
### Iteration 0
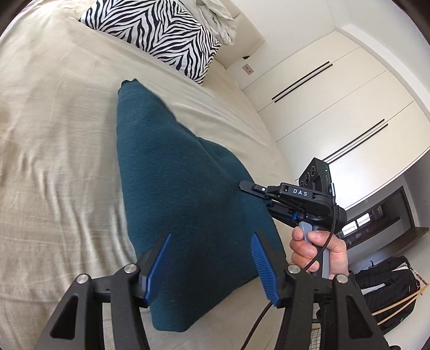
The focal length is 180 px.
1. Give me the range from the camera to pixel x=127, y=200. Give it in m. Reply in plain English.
Looks like 0.153 m.

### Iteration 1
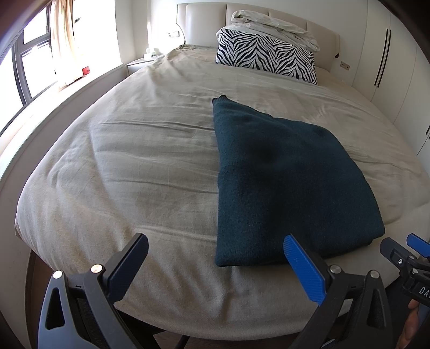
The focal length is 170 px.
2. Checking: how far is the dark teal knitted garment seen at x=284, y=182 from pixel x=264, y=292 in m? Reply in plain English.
I get 0.116 m.
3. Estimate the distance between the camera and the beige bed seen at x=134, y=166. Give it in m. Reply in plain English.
Roughly 0.211 m.
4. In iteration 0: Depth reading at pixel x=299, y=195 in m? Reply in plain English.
Close to 0.228 m.
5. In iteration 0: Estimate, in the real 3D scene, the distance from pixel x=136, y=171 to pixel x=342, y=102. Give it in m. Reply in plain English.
Somewhere around 1.986 m.
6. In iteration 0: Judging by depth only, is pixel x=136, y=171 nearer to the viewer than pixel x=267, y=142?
Yep.
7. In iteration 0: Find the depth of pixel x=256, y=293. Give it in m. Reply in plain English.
Somewhere near 0.240 m.
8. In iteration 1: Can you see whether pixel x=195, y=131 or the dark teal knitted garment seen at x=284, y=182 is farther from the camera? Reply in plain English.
It would be pixel x=195, y=131.
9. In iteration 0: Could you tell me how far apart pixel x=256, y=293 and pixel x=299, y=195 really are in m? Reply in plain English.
Best guess: 0.176 m.
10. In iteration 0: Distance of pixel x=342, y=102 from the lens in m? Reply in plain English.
Depth: 1.347 m.
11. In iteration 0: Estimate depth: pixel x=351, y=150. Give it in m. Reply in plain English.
Roughly 1.290 m from the viewpoint.
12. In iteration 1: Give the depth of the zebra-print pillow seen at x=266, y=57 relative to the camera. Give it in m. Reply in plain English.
The depth is 0.634 m.
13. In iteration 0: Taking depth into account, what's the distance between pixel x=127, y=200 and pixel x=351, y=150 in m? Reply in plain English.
Around 1.814 m, point to point.
